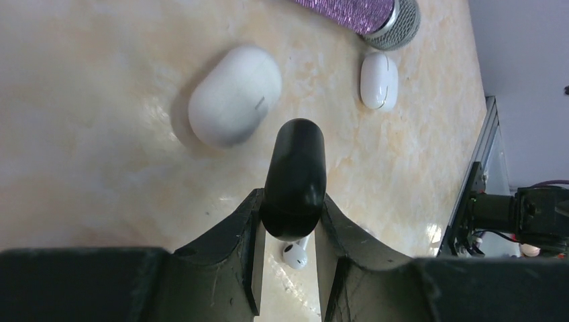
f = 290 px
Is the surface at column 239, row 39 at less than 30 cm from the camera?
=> Yes.
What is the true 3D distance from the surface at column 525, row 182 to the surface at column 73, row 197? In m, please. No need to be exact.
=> 0.95 m.
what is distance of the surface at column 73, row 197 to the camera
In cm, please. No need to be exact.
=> 12 cm.
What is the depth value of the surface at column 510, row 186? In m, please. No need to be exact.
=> 0.78 m.
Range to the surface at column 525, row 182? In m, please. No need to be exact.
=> 0.75 m.
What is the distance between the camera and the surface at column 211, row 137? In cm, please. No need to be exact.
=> 15 cm.
